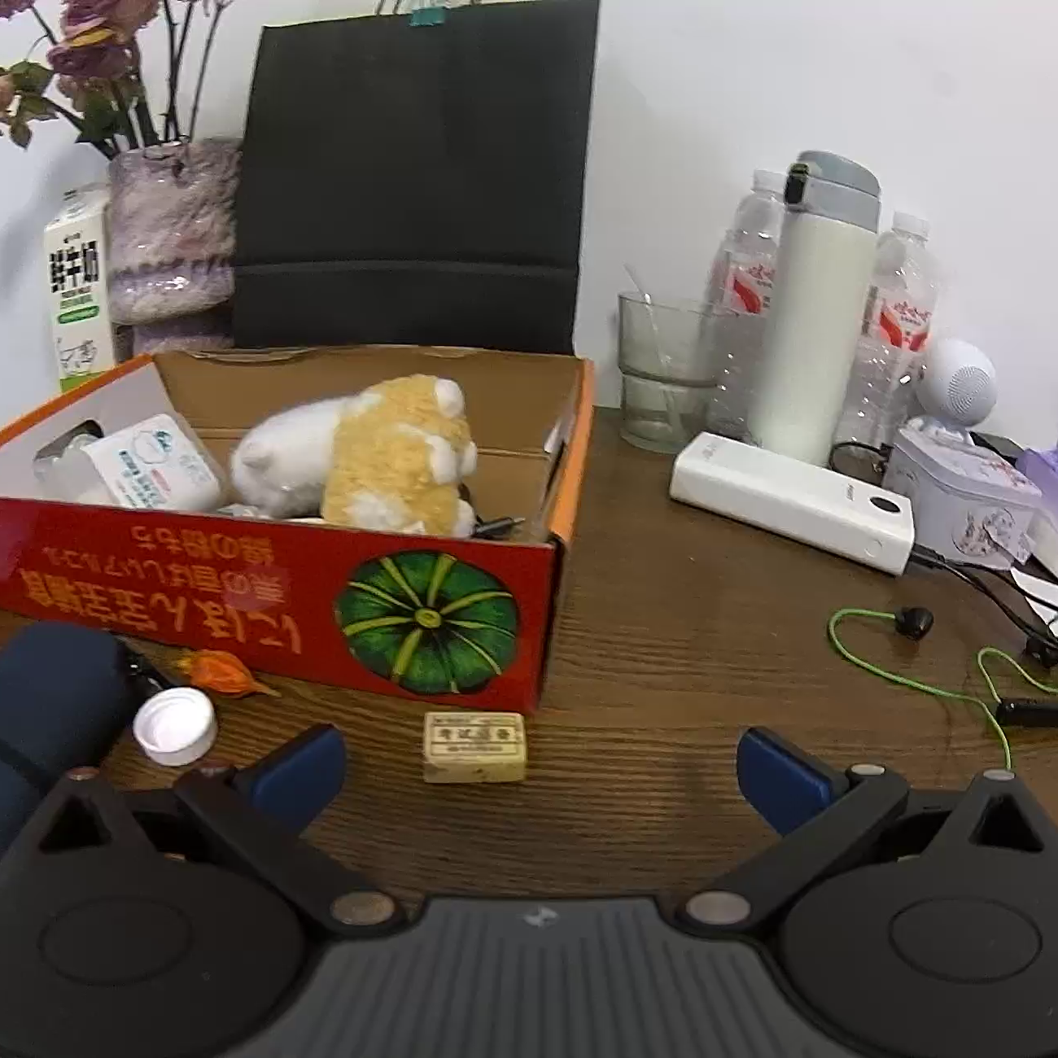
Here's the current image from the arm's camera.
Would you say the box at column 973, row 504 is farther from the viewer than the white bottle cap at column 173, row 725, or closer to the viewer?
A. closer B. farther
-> B
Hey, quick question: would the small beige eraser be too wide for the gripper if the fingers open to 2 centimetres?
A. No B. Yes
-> B
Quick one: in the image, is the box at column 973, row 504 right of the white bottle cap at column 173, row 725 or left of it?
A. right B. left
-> A
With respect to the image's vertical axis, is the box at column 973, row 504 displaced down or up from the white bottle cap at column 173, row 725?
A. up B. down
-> A
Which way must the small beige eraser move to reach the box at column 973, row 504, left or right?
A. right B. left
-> A
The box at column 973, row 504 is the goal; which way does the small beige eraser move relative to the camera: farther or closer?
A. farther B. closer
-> A
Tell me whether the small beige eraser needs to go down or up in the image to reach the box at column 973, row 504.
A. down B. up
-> B
